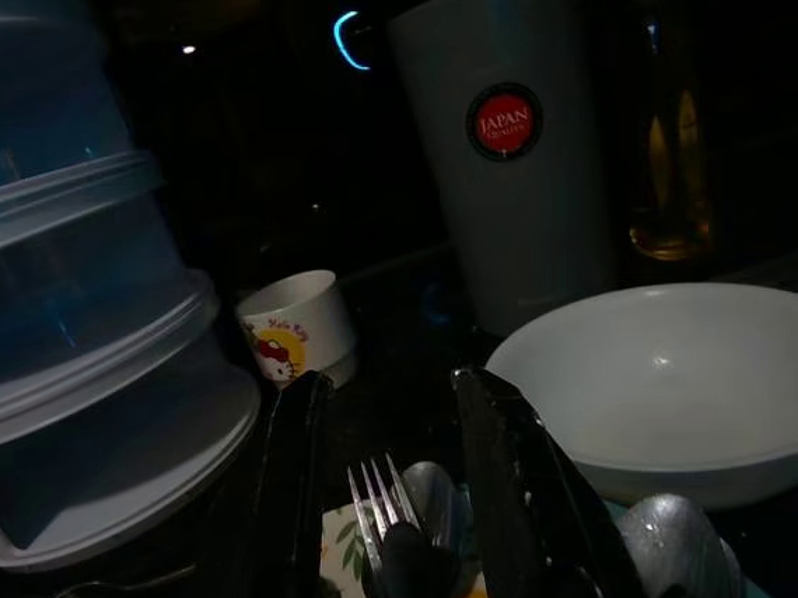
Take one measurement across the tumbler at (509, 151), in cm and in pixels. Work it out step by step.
True size ≈ 11.2 cm
Endpoints: (435, 175), (594, 125)
Apparent size = √((594 - 435)² + (175 - 125)²) = 167 px
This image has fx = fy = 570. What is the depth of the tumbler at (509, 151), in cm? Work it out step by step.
Distance from the camera = focal length × true size / apparent size = 570 × 11.2 / 167 = 38.2 cm
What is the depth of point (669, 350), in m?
0.315
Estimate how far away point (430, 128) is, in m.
0.401
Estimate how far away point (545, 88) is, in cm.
35.0
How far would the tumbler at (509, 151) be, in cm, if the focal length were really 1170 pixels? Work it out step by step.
Distance from the camera = focal length × true size / apparent size = 1170 × 11.2 / 167 = 78.5 cm
